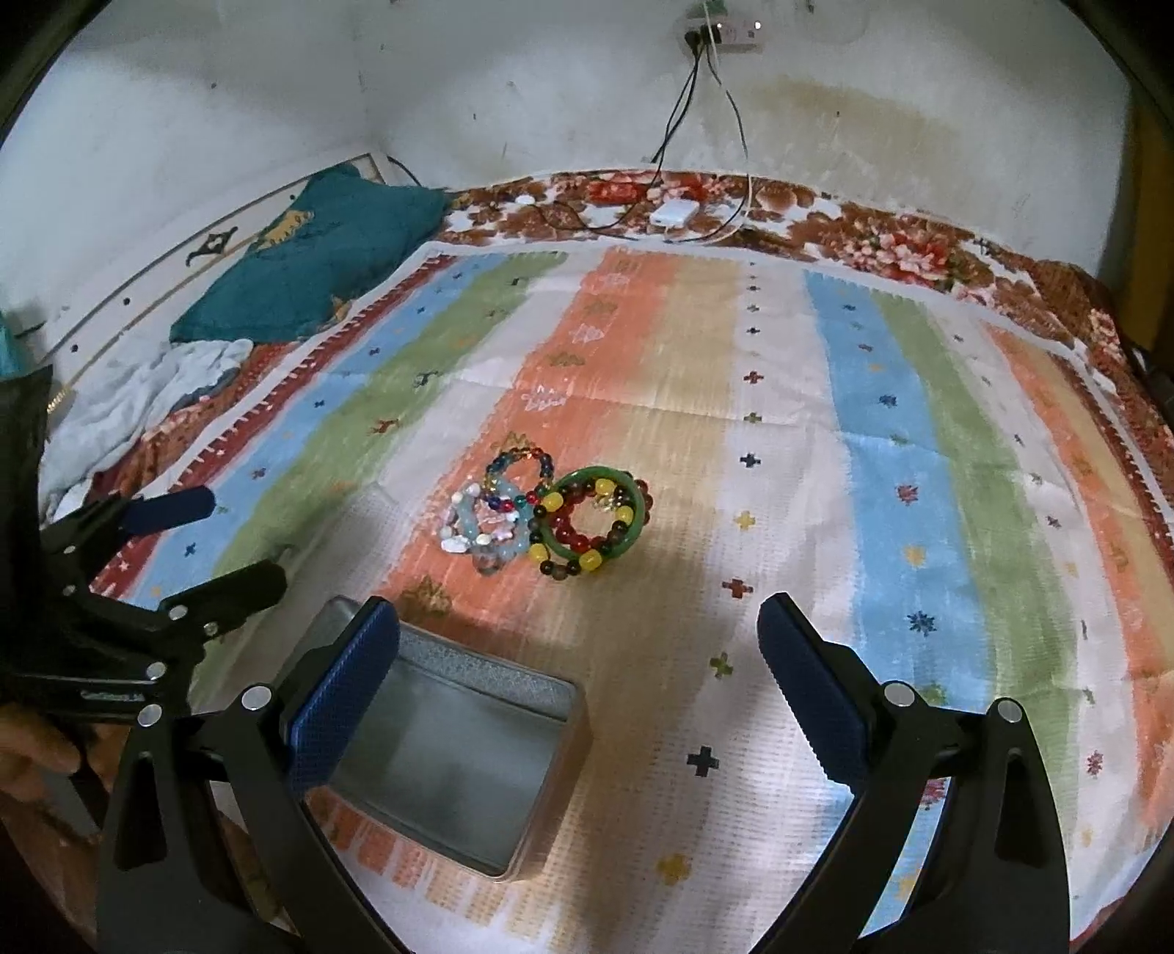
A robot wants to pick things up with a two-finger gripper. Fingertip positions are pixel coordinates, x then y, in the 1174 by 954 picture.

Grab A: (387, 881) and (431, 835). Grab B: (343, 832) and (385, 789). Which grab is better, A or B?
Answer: B

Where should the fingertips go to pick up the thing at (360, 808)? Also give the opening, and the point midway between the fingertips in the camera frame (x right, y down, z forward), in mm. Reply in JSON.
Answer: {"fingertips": [[353, 843], [378, 781]], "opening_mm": 44, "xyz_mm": [-118, 179, 172]}

